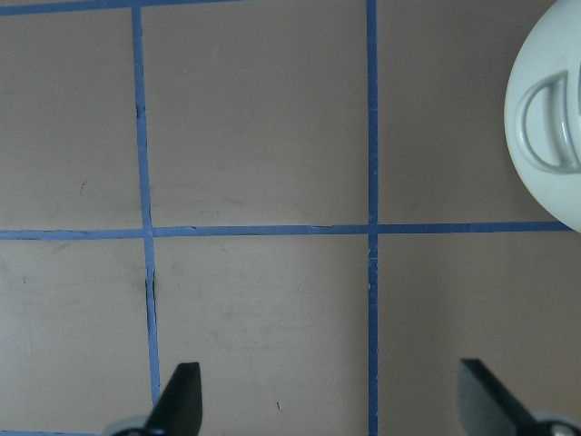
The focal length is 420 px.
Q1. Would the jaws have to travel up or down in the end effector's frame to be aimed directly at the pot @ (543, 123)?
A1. Up.

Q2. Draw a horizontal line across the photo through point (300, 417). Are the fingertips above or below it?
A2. Above.

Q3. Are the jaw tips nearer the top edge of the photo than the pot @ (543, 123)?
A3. No.

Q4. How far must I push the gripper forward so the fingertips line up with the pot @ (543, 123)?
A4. About 160 mm.

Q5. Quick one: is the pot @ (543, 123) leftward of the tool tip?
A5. No.

